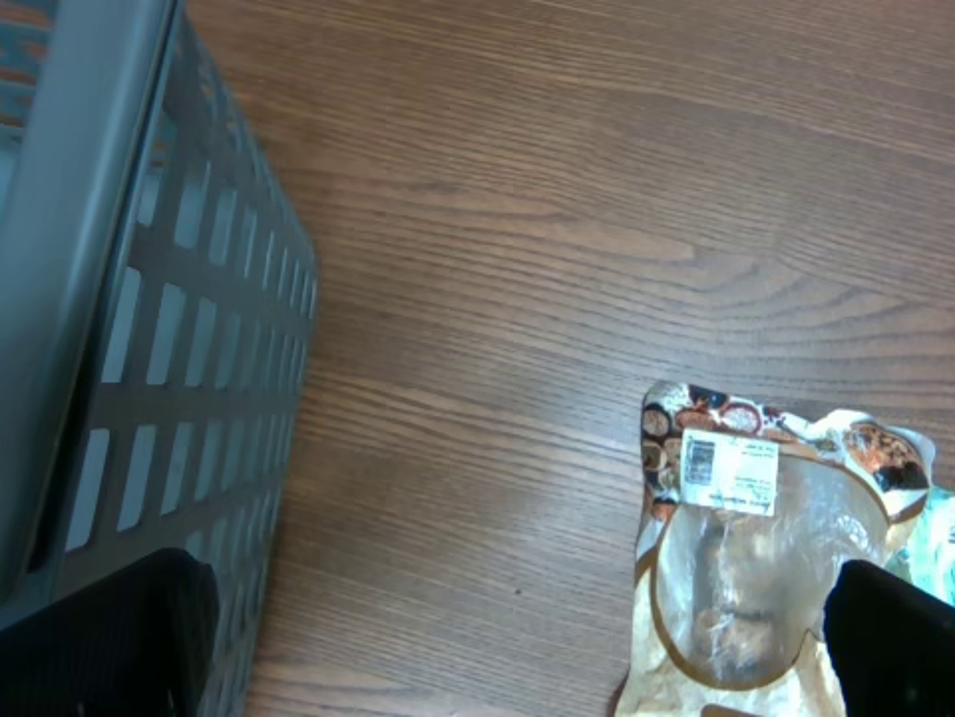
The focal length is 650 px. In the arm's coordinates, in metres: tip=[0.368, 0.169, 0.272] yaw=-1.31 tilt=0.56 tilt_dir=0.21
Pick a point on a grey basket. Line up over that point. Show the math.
Grey basket: at (96, 255)
Spot straight below the gripper: (498, 468)
Offset right in the image ≈ -0.068 m
Offset up in the image ≈ 0.051 m
Image right, in the arm's axes = (cos(yaw), sin(yaw)) = (cos(-1.31), sin(-1.31)) = (0.258, -0.966)
Image up, in the arm's axes = (-sin(yaw), cos(yaw)) = (0.966, 0.258)
Move = offset right × image right + offset up × image up = -0.068 × (0.258, -0.966) + 0.051 × (0.966, 0.258) = (0.032, 0.079) m
Goal = tip + move = (0.368, 0.169) + (0.032, 0.079) = (0.400, 0.248) m
Distance to move = √(0.032² + 0.079²) = 0.085 m
Lined up before the move (within 0.02 m)? 0.085 ≥ 0.02, so no
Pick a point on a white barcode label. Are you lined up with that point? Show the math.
White barcode label: at (727, 461)
Spot straight below the gripper: (498, 468)
Offset right in the image ≈ 0.120 m
Offset up in the image ≈ 0.006 m
Image right, in the arm's axes = (cos(yaw), sin(yaw)) = (cos(-1.31), sin(-1.31)) = (0.258, -0.966)
Image up, in the arm's axes = (-sin(yaw), cos(yaw)) = (0.966, 0.258)
Move = offset right × image right + offset up × image up = 0.120 × (0.258, -0.966) + 0.006 × (0.966, 0.258) = (0.037, -0.114) m
Goal = tip + move = (0.368, 0.169) + (0.037, -0.114) = (0.405, 0.055) m
Distance to move = √(0.037² + (-0.114)²) = 0.120 m
Lined up (within 0.02 m)? 0.120 ≥ 0.02, so no
